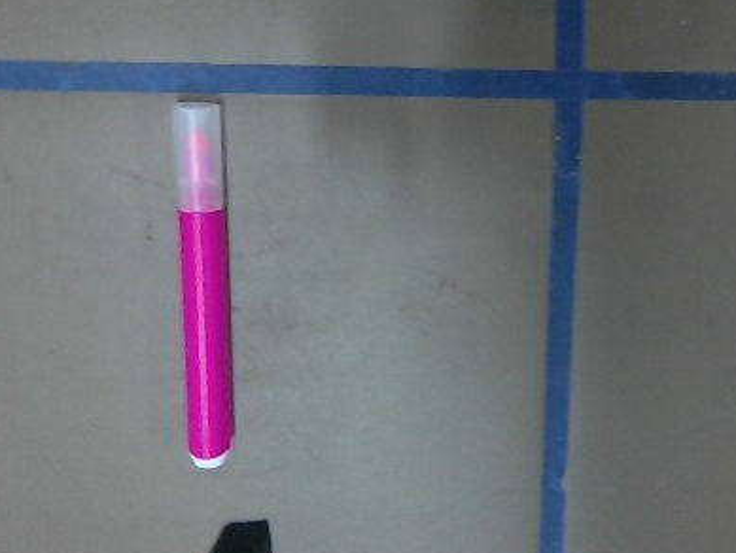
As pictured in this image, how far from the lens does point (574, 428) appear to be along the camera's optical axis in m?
0.34

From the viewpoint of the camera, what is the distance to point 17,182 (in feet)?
1.04

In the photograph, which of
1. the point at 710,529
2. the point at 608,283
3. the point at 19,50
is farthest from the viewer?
the point at 710,529

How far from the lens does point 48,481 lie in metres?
0.35

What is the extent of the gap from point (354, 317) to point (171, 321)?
0.217 ft

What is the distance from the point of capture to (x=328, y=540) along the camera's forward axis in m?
0.36

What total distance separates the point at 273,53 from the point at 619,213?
13.5 cm

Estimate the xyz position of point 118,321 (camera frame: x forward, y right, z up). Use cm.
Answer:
(33.2, -9.0, -1.6)

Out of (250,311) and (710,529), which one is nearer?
(250,311)

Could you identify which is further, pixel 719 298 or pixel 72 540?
pixel 72 540

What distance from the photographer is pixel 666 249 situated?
0.32 m

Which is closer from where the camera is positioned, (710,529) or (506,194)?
(506,194)

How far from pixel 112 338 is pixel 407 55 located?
5.84 inches

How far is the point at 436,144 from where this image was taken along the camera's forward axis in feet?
1.00

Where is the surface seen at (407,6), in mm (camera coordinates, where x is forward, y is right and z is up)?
(291, 13, 91)

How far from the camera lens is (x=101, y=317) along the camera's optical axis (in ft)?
1.09

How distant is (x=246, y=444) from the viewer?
13.65 inches

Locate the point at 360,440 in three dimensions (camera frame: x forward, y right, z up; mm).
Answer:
(345, -2, -63)

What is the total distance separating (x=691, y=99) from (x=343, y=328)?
0.15m

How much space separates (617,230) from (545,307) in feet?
0.13

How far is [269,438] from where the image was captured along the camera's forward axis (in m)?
0.35

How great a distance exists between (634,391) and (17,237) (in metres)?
0.23

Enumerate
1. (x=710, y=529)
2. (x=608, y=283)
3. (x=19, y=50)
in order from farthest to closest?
(x=710, y=529) → (x=608, y=283) → (x=19, y=50)
